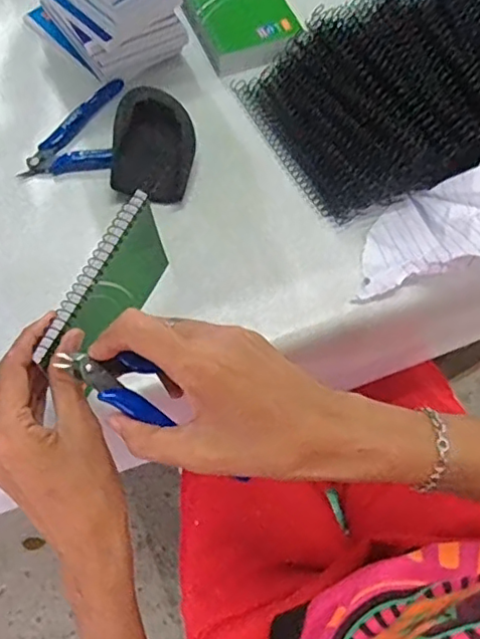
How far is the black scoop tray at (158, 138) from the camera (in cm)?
48.5
